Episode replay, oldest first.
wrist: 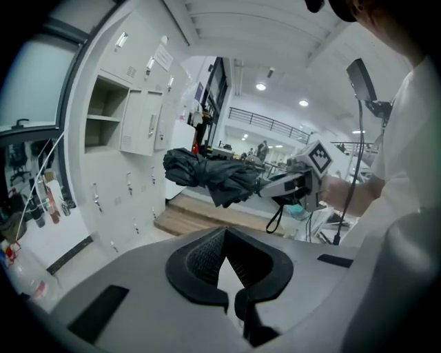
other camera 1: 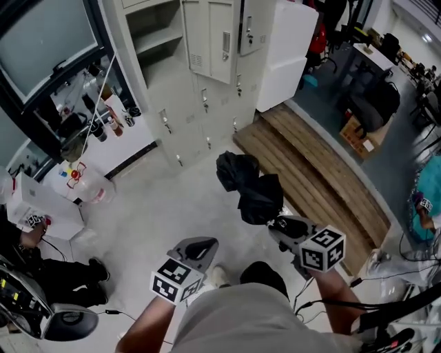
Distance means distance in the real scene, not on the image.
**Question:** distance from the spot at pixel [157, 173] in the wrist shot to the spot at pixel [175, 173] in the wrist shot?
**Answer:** 97.6 centimeters

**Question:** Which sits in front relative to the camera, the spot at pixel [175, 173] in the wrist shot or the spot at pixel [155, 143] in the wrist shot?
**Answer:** The spot at pixel [175, 173] in the wrist shot

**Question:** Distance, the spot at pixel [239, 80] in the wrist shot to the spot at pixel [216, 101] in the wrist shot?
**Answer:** 172.2 centimeters

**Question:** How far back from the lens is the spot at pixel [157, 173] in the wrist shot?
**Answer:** 98.8 centimeters

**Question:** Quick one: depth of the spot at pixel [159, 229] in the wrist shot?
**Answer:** 109.1 centimeters

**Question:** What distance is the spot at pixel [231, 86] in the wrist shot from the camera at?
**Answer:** 417.1 centimeters

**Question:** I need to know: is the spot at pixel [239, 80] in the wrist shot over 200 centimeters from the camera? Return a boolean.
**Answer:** True

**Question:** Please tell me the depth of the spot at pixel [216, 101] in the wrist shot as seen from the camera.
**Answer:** 376.3 centimeters

